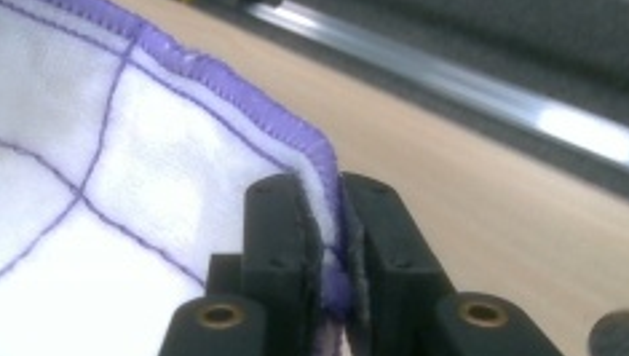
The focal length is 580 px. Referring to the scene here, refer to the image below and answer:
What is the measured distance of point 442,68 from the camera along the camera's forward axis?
4.362ft

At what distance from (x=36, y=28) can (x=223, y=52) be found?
0.344m

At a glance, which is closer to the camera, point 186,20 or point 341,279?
point 341,279

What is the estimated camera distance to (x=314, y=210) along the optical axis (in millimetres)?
96

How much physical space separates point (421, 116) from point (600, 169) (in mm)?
870

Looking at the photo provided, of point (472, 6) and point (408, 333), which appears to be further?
point (472, 6)

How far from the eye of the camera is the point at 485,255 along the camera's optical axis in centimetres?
34.5

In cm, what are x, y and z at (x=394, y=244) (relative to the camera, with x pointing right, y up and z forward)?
(1.1, -0.9, 8.0)

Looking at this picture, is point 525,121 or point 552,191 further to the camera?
point 525,121

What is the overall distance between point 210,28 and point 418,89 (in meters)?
0.906

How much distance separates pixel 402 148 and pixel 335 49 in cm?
110.0

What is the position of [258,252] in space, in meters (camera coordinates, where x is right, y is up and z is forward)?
(-0.008, -0.010, 0.077)

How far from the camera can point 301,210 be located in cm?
9.2

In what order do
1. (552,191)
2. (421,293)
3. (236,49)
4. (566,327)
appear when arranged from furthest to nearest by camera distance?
(236,49) > (552,191) > (566,327) > (421,293)

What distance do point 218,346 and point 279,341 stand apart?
1.3cm

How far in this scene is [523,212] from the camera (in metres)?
0.360

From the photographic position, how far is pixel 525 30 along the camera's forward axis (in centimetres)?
137.1

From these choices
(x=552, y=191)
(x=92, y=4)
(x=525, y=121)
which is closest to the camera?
(x=92, y=4)

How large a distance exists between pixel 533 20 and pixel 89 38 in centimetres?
141.5

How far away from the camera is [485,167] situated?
0.381 m

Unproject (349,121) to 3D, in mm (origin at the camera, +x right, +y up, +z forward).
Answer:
(23, 39, 412)

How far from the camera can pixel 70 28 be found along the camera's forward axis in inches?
4.91

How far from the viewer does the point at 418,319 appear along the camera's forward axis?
7.4cm
